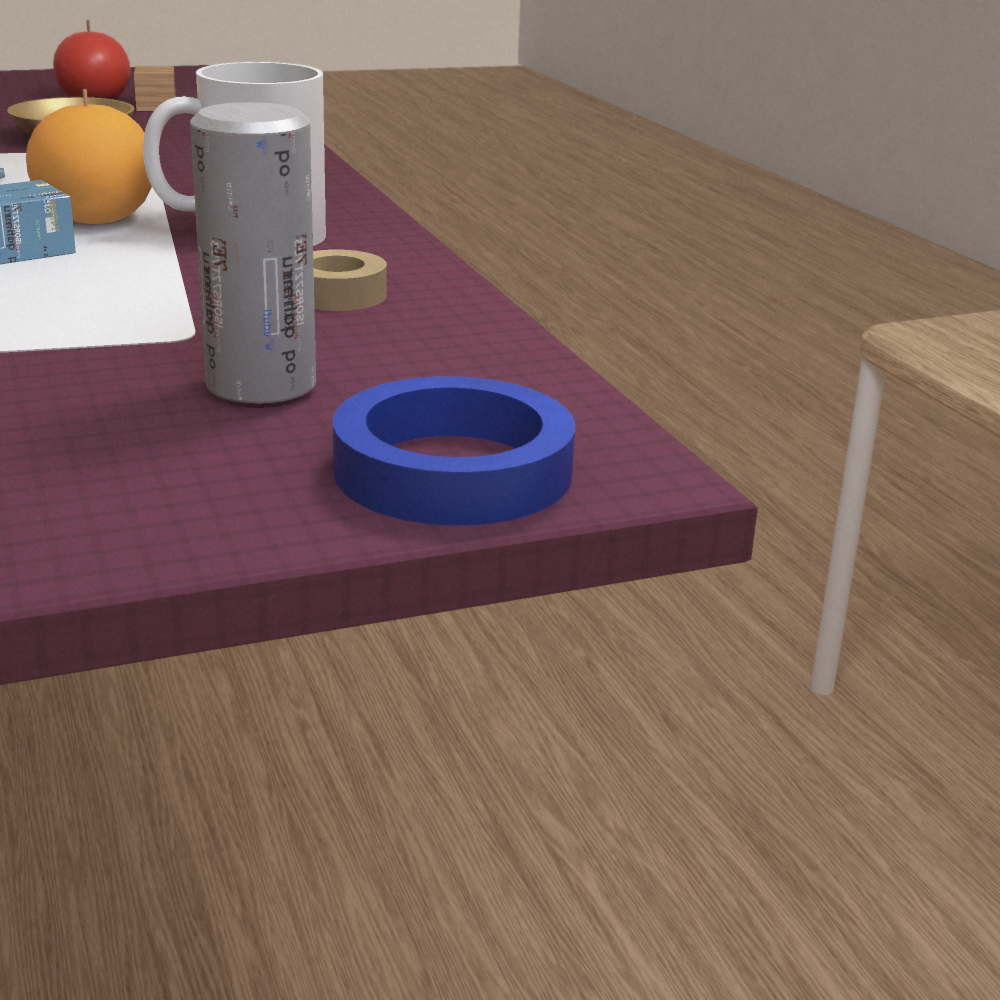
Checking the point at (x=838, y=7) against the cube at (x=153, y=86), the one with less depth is the cube at (x=153, y=86).
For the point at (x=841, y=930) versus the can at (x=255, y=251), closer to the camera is the can at (x=255, y=251).
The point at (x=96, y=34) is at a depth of 1.28 m.
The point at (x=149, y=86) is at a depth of 1.27 m.
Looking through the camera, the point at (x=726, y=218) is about 3.73 m away.
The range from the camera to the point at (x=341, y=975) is 1.29 m.
